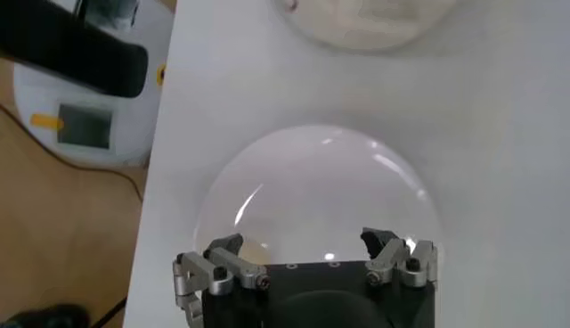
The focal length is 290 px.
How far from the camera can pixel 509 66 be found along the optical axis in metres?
0.425

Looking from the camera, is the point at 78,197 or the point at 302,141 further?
the point at 78,197

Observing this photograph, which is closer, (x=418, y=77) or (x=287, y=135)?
(x=287, y=135)

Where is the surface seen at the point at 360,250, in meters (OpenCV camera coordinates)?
(0.097, 0.107, 0.391)

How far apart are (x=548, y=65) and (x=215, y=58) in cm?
48.2

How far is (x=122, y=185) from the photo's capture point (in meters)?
1.071

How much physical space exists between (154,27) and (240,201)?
2.716 ft

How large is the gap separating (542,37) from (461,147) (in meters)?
0.209

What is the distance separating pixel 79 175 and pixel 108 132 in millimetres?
312

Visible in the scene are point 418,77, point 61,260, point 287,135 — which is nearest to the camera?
point 287,135

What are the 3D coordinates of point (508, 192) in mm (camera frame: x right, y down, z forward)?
(313, 33, 411)

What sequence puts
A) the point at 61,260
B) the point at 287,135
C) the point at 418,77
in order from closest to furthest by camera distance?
1. the point at 287,135
2. the point at 418,77
3. the point at 61,260

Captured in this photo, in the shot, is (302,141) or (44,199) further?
(44,199)

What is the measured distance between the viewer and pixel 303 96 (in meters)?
0.409

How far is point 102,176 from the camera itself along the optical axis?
1070 mm

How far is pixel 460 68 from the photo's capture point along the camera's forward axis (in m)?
0.423

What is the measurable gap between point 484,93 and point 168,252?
0.493m

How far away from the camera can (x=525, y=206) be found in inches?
16.14

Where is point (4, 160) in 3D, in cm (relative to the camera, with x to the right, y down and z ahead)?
(-103.1, -3.2, 105.9)

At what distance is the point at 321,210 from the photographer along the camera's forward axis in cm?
39.2

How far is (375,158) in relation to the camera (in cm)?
38.6

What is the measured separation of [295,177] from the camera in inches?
15.34

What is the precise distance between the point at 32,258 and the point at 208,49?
3.724 feet
